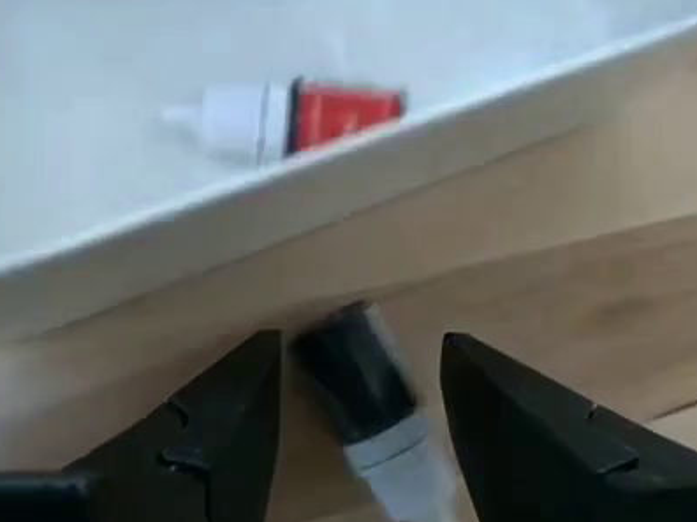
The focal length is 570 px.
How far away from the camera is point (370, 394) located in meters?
0.109

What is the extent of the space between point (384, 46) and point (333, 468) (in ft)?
0.323

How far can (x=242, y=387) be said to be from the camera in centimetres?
7.8

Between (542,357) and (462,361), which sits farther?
(542,357)

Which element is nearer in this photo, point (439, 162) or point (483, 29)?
point (439, 162)

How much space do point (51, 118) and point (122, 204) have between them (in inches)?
1.00

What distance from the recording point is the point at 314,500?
4.61 inches

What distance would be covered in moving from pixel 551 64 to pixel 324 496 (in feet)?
0.384

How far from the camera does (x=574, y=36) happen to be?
14.9 centimetres

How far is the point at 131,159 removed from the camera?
0.123 meters

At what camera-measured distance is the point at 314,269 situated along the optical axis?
0.128 meters

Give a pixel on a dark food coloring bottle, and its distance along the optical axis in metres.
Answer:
(363,401), 0.109 metres

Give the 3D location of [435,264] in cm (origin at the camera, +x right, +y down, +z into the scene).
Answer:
(2.0, 0.1, 13.3)

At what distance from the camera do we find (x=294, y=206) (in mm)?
98

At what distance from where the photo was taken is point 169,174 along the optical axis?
4.87 inches

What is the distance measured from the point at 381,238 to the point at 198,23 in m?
0.066

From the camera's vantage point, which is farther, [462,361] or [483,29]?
[483,29]

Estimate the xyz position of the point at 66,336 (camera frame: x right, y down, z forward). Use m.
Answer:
(-0.059, 0.016, 0.115)
